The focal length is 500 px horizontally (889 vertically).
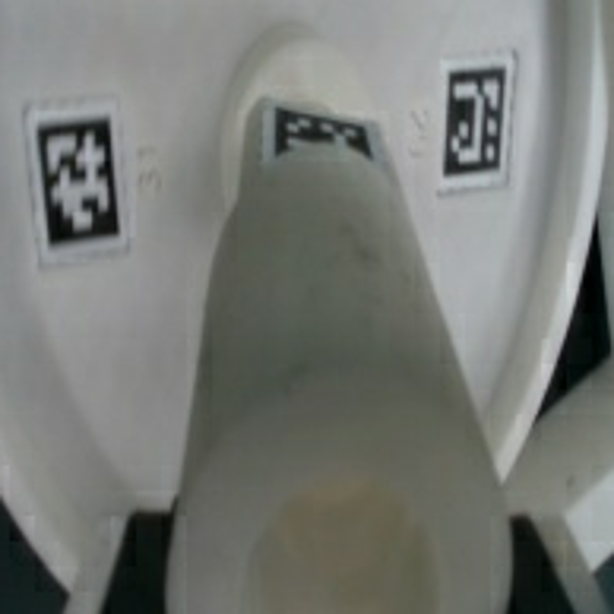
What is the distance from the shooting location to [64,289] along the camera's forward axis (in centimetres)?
14.7

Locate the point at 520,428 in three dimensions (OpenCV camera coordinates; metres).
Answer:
(0.074, 0.024, 0.176)

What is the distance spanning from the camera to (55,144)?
5.45 inches

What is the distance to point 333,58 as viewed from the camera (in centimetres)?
14.3

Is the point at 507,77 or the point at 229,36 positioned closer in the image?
the point at 229,36

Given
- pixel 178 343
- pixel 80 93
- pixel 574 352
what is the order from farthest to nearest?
pixel 574 352 → pixel 178 343 → pixel 80 93

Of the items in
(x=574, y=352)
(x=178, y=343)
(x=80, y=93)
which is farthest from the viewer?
(x=574, y=352)

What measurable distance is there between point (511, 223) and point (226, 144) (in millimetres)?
99

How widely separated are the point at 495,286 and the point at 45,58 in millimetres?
148

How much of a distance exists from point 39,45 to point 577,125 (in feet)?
0.536

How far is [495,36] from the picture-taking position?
0.159m

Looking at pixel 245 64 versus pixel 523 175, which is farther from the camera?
pixel 523 175

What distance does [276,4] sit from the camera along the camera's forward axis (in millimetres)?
143

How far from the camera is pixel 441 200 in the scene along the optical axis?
0.168 metres

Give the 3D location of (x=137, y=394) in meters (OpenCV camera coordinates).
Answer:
(-0.054, 0.016, 0.159)

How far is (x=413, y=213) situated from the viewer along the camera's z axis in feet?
0.547

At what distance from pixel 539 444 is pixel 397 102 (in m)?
0.096

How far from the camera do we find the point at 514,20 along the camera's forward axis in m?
0.159

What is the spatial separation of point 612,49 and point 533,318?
54mm

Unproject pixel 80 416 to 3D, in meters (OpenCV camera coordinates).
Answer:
(-0.071, 0.019, 0.156)

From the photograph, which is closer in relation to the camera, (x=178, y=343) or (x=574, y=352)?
(x=178, y=343)

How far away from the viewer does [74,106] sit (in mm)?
137

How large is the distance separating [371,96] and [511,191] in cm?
5.4
